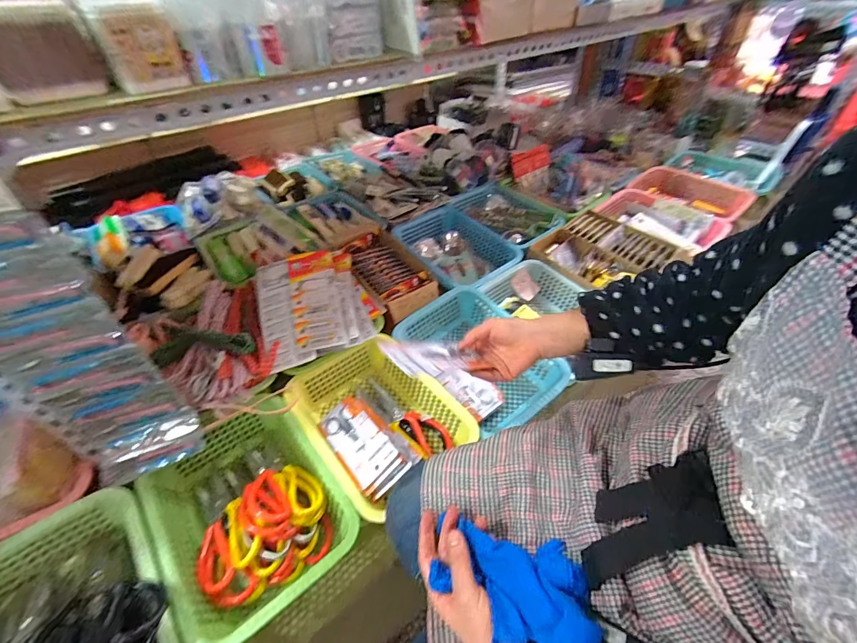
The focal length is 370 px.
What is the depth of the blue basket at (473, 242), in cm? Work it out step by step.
Edge pixels: (391, 231), (522, 258)
Physical span: about 34.2 cm
Span in pixels = sqrt((522 - 391)^2 + (258 - 231)^2) = 134 px
Distance from the camera = focal length * physical span / span in pixels = 370 * 34.2 / 134 = 94.4 cm
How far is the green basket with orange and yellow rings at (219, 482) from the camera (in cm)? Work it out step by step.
Edge pixels: (174, 616), (347, 497)
Physical span: about 30.7 cm
Span in pixels = sqrt((347 - 174)^2 + (616 - 497)^2) = 210 px
Distance from the camera = focal length * physical span / span in pixels = 370 * 30.7 / 210 = 54.1 cm
